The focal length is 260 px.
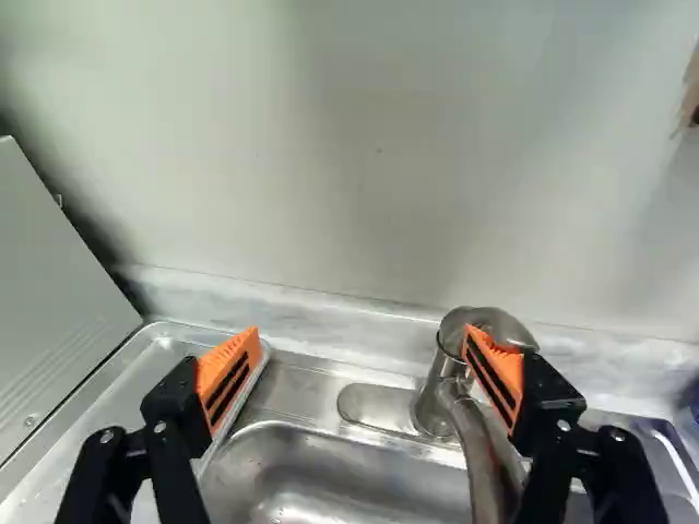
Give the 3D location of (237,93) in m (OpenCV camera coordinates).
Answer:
(-0.118, -0.173, 0.249)

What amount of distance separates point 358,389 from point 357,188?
0.893 ft

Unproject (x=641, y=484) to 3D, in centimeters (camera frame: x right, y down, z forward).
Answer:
(9.3, 7.0, 8.1)

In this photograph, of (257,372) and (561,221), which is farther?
(257,372)

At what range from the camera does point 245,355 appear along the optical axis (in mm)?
161

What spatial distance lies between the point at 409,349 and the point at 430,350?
0.032 m

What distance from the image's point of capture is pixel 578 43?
18.1 cm

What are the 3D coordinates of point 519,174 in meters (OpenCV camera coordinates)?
(0.151, -0.093, 0.243)

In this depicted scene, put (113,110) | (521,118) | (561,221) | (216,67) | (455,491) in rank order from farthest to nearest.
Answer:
(455,491), (113,110), (561,221), (216,67), (521,118)

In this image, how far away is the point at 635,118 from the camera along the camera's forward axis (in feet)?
0.653

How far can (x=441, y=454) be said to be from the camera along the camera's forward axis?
0.312 m

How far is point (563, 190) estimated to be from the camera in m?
0.244

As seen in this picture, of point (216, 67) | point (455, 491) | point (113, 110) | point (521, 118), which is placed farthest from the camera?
point (455, 491)

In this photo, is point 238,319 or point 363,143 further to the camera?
point 238,319

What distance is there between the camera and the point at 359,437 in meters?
0.329

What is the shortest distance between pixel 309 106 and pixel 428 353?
1.134ft

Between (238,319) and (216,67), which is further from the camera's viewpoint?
(238,319)

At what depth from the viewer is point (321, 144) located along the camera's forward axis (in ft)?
0.866

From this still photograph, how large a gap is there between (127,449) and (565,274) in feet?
1.276

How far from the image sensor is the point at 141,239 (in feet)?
1.334

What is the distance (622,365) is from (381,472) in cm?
34.3

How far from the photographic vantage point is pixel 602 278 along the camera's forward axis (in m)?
0.290

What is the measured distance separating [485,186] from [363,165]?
124 mm
